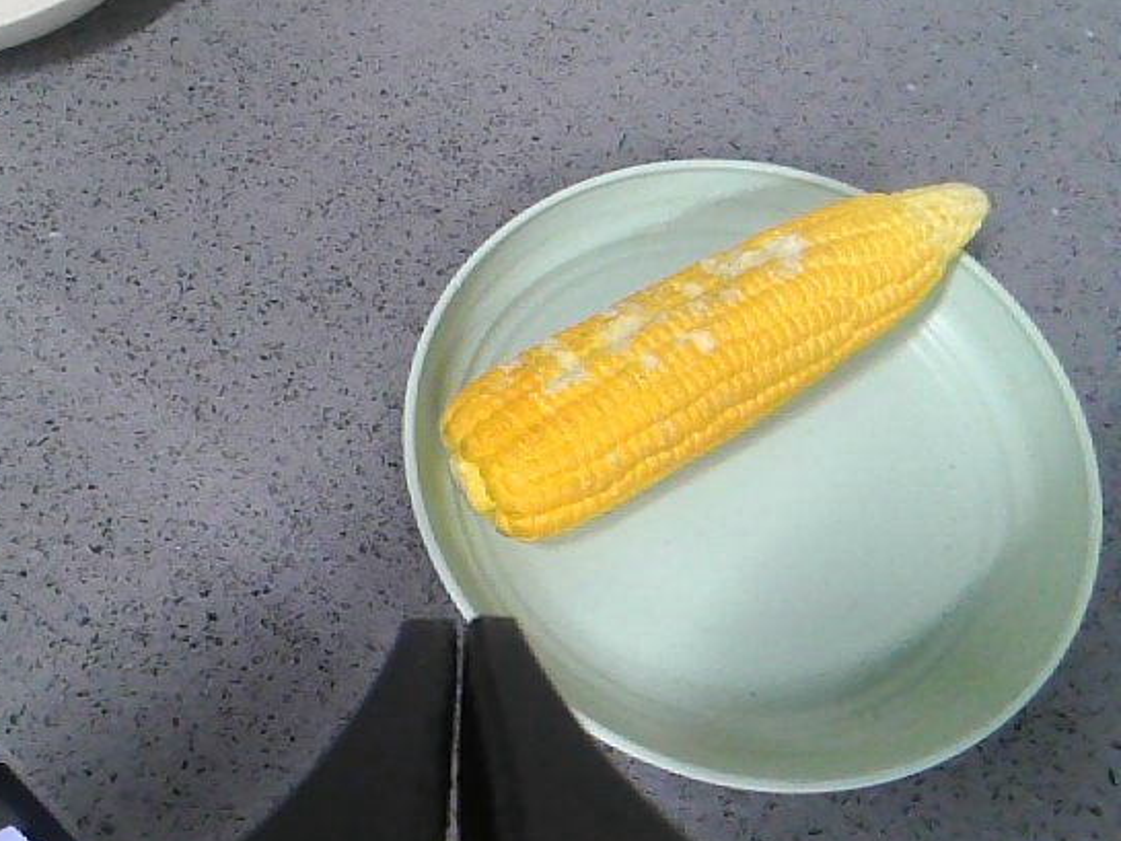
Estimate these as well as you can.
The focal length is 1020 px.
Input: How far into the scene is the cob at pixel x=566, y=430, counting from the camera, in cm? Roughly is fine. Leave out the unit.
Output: 26
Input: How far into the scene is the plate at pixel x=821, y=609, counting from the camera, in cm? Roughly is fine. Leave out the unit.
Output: 29
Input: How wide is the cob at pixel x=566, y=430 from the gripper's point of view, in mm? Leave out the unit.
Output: 47
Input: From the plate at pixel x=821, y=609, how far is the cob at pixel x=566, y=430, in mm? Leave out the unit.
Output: 91
